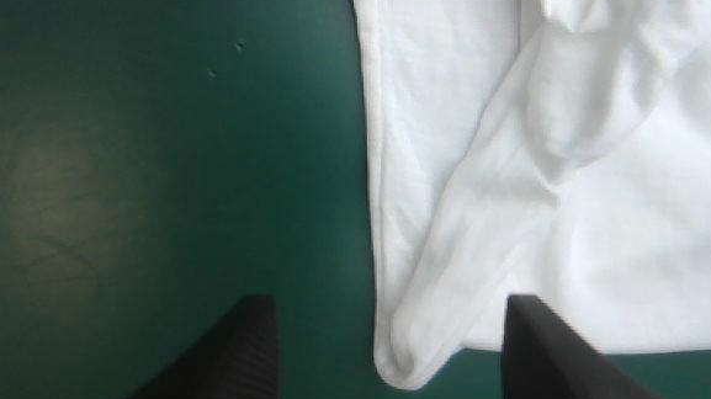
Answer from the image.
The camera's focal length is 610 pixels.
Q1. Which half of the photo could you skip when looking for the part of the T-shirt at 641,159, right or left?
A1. left

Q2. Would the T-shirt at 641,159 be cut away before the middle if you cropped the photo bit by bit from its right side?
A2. yes

